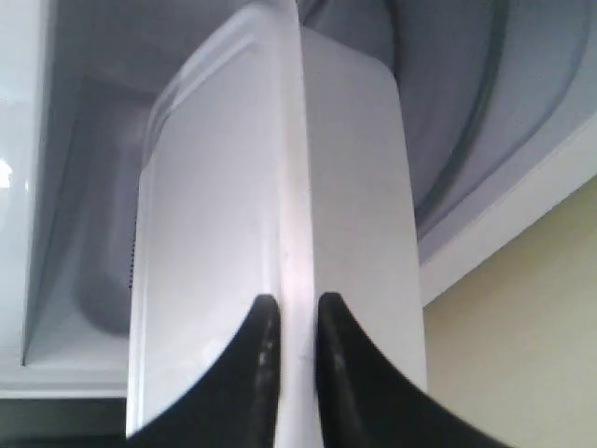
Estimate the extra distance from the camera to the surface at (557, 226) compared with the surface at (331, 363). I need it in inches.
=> 5.6
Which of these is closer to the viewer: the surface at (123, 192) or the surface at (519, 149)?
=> surface at (519, 149)
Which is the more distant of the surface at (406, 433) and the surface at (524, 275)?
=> surface at (524, 275)
